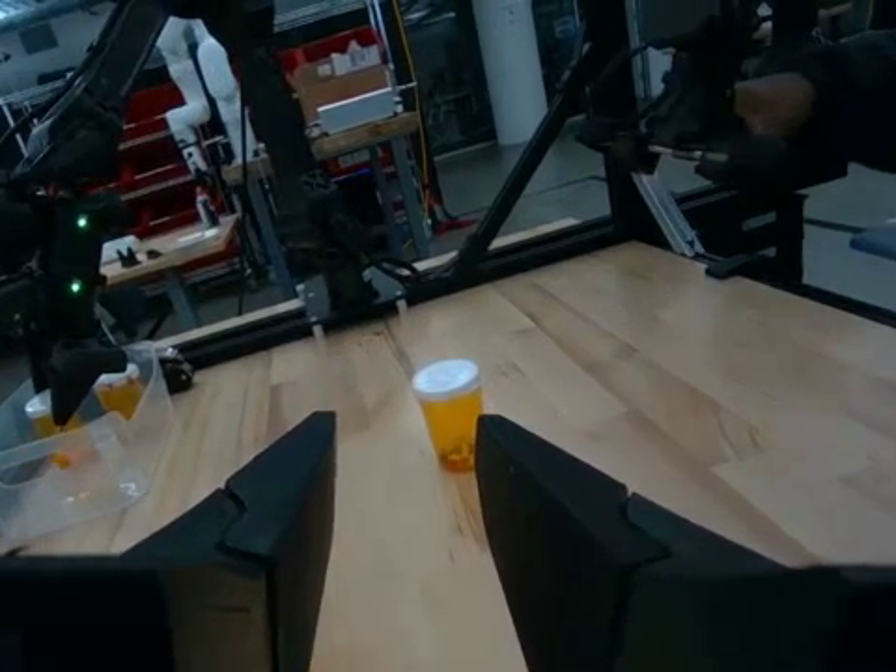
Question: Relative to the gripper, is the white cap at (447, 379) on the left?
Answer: Nope

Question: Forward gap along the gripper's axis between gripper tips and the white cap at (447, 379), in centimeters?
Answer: 27.2 cm

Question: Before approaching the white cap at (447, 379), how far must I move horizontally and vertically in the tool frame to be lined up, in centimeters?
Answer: 4.4 cm to the right, then 10.5 cm down

